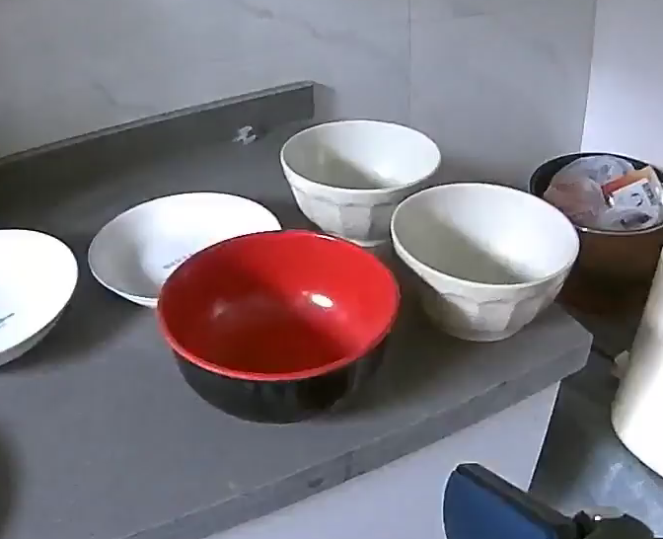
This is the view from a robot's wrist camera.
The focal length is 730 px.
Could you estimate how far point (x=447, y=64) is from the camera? About 39.8 in.
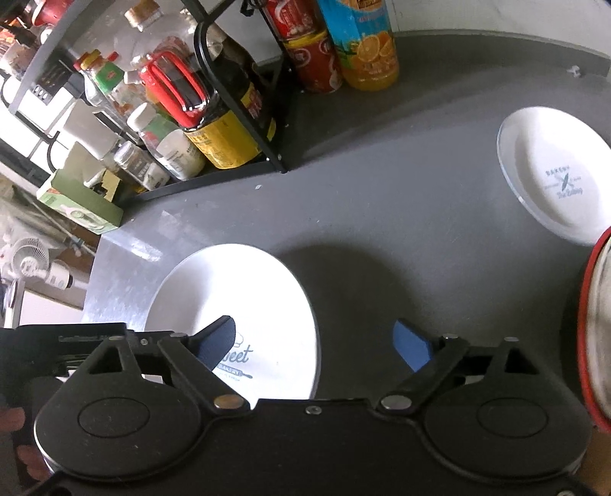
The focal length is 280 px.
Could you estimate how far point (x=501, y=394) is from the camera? About 2.1 in.
